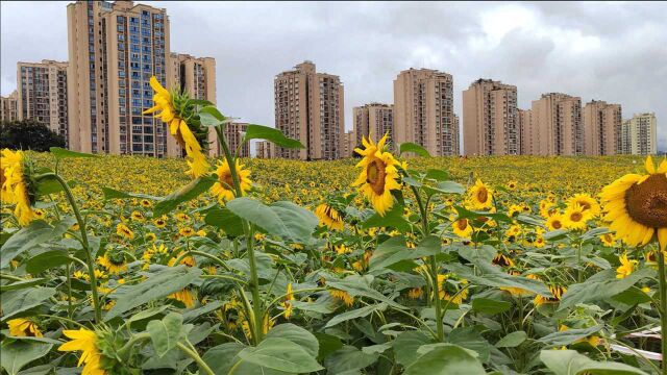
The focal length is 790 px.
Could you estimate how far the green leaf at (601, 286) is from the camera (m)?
1.84 meters
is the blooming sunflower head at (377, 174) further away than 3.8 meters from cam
no
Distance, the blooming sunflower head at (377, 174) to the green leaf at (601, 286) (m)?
0.65 meters
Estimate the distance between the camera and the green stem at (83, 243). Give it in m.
2.02 meters
